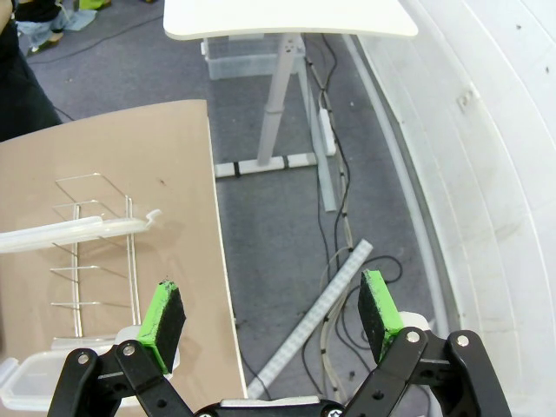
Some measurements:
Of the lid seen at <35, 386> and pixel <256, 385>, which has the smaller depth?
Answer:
the lid seen at <35, 386>
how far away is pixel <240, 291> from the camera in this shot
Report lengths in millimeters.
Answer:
1266 millimeters
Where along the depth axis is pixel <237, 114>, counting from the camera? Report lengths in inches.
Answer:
59.3 inches
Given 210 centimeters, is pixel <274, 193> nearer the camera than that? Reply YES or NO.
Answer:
YES
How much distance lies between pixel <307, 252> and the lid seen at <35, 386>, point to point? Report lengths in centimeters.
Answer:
119.6 centimeters
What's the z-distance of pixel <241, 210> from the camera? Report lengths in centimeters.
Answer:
136.5 centimeters
